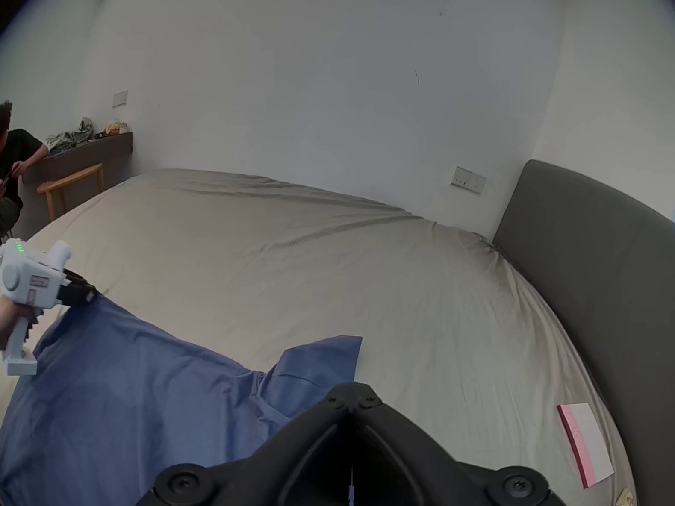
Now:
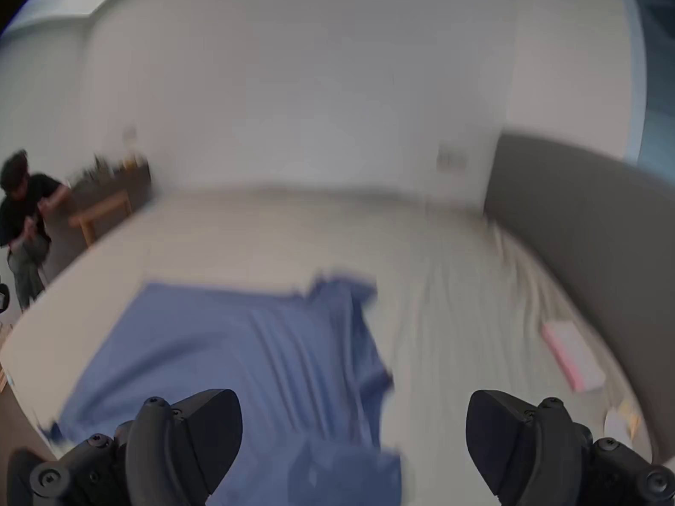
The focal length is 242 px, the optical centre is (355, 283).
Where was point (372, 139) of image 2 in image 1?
[383, 144]
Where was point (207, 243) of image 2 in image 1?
[159, 243]
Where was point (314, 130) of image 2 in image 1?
[317, 122]
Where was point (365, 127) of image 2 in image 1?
[377, 128]
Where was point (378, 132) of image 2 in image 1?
[390, 136]
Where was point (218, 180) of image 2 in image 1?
[201, 165]
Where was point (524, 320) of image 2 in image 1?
[542, 404]
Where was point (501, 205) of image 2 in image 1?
[515, 243]
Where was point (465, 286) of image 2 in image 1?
[479, 353]
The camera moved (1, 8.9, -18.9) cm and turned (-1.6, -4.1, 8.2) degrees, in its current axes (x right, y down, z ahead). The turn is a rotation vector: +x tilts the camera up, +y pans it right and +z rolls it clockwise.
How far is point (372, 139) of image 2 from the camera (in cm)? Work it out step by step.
Same point in image 1: (383, 144)
Lens distortion: too large to triangulate
Depth ≈ 114.6 cm
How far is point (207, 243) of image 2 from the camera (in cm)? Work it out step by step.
Same point in image 1: (159, 243)
Lens distortion: too large to triangulate
Depth ≈ 73.2 cm
